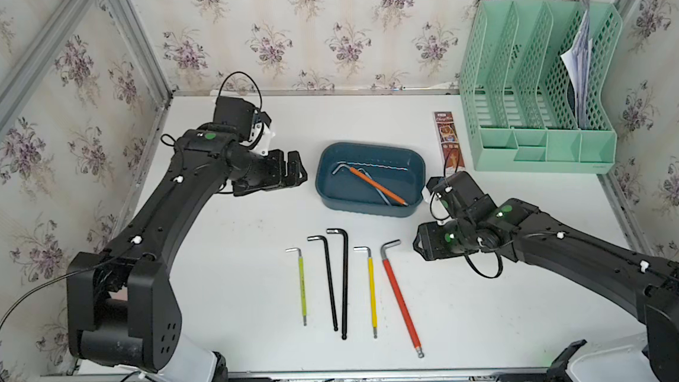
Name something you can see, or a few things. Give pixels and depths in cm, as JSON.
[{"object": "orange handled hex key", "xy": [353, 169], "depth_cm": 105.0}, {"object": "long black hex key", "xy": [346, 234], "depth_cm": 94.5}, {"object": "red handled hex key", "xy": [402, 307], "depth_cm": 84.8}, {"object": "yellow handled hex key", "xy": [370, 268], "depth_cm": 90.2}, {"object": "short black hex key", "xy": [322, 238], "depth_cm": 94.5}, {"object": "green handled hex key", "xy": [301, 259], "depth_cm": 91.6}]
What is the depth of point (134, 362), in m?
0.438
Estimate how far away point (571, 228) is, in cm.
56.4
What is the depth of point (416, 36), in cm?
115.6
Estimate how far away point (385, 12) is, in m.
1.095
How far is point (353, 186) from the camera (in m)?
1.035
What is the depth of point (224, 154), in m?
0.602
